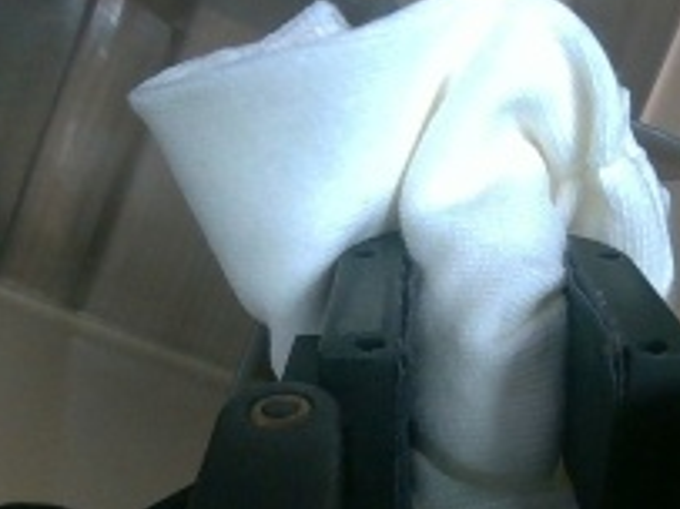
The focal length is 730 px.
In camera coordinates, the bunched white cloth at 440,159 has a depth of 3.8 inches.
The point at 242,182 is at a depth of 4.0 inches.
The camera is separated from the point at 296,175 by 3.9 inches.
